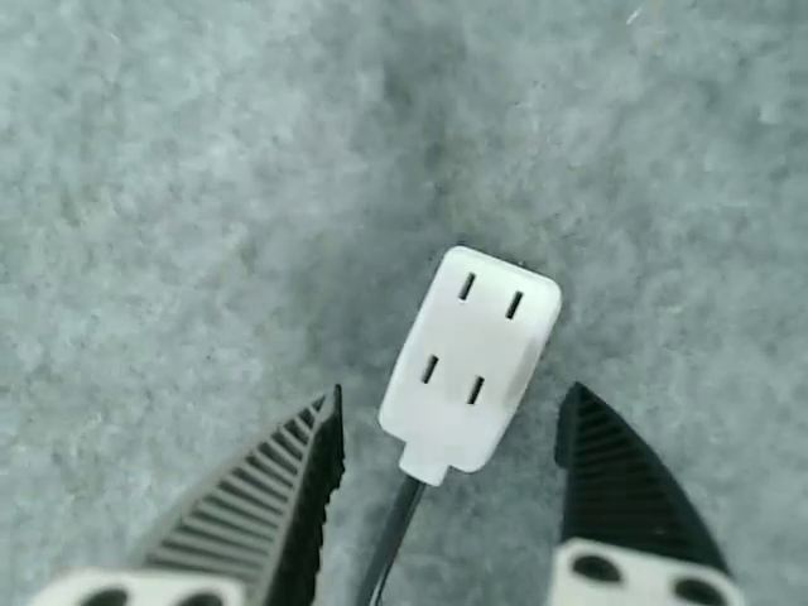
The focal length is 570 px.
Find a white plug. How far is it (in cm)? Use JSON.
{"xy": [472, 347], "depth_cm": 13.5}
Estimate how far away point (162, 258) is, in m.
0.184
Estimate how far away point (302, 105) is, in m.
0.174
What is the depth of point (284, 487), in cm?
9.2
